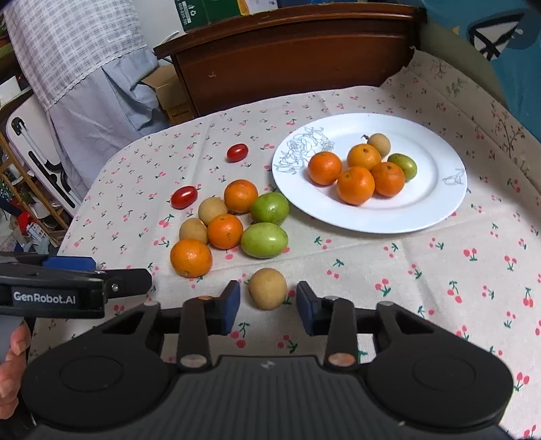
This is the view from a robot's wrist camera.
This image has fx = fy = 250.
**Question:** Hit the white plate at pixel (436, 191) from its right side, as seen in the image: would it move toward the picture's middle?
**Answer:** yes

**Question:** In a per-half count of items, which half's total, left or right, does the cloth at pixel (468, 274) add to?
**Answer:** right

